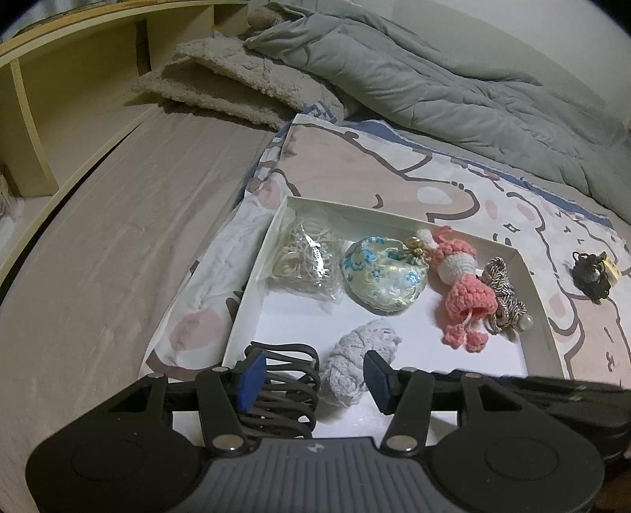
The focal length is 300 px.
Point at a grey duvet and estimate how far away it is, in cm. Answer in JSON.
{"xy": [434, 79], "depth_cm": 60.1}
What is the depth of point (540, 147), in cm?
58.8
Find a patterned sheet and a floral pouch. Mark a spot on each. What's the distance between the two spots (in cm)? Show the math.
Patterned sheet: at (355, 158), depth ≈ 45.7 cm
Floral pouch: at (385, 276), depth ≈ 28.5 cm
Offset across the image ≈ 20.6 cm
Depth offset = 45.7 − 28.5 = 17.2 cm
Total distance = √(offset across the image² + depth offset²) = √(20.6² + 17.2²) = 26.8 cm
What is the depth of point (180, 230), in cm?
33.9
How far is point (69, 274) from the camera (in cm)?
27.1
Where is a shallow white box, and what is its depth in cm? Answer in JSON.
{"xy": [252, 284], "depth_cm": 24.2}
